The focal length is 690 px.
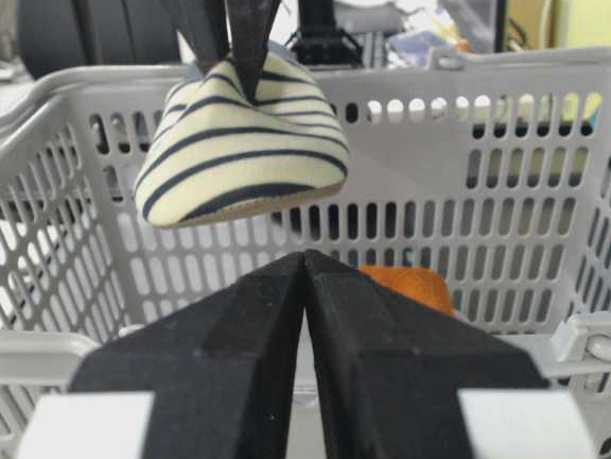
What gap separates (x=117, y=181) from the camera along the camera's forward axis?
1.534ft

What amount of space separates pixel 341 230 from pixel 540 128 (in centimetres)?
14.2

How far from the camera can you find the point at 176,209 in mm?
231

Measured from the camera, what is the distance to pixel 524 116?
0.425m

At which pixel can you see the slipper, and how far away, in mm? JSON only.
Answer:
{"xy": [239, 157], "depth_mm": 229}

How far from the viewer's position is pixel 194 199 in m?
0.228

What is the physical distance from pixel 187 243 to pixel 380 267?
0.133 metres

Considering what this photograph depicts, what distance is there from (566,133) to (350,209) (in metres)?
0.141

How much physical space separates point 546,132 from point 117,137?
27.4 centimetres

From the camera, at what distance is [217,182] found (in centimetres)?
22.7

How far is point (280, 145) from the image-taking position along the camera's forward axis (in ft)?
0.766

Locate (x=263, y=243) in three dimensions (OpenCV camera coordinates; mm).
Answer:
(-29, 10, 471)

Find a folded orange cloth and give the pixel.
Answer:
[408, 283]

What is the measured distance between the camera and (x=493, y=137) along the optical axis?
427 millimetres

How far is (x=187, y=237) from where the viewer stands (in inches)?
18.56

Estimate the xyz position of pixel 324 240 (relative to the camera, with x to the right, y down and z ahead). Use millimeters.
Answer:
(13, 8, 476)
